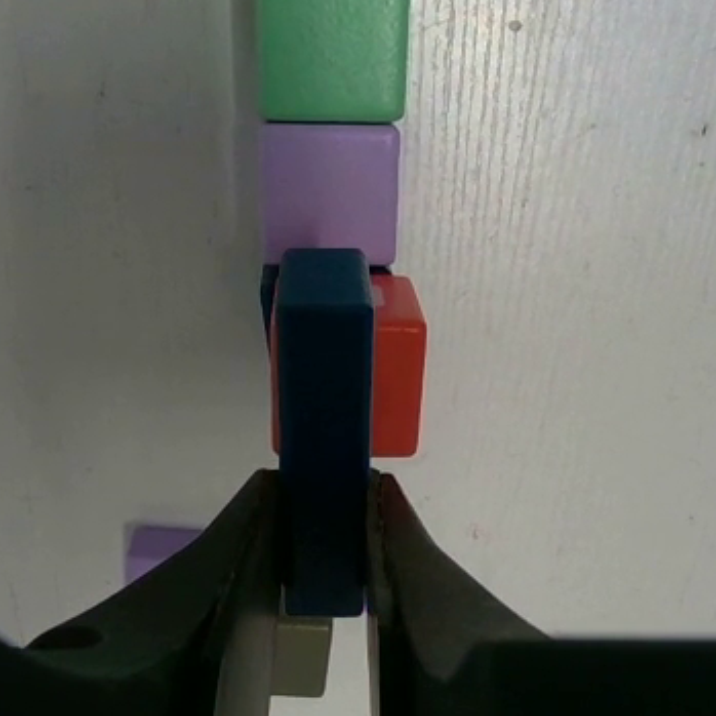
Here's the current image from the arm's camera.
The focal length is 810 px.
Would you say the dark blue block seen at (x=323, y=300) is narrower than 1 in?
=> yes
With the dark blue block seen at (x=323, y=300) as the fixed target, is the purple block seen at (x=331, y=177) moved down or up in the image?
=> down
